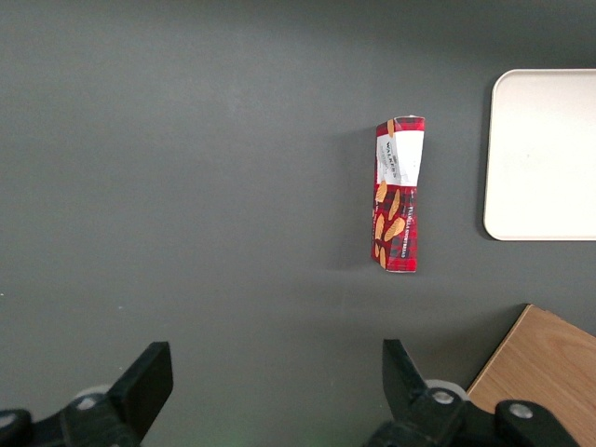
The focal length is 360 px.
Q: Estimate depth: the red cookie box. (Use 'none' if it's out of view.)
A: 49.6 cm or so.
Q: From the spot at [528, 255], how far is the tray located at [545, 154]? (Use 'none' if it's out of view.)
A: That's roughly 16.6 cm.
